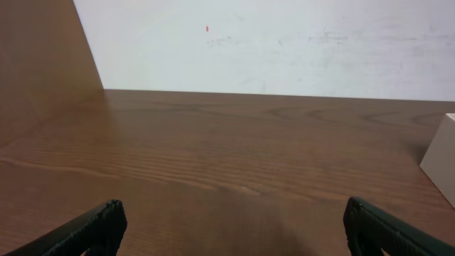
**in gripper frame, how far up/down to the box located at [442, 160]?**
4.0 inches down

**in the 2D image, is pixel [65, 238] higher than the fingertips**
No

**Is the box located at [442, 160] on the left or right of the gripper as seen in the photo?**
Right

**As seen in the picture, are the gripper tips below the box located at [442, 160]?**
Yes

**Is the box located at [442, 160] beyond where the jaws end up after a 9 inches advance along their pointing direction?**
No

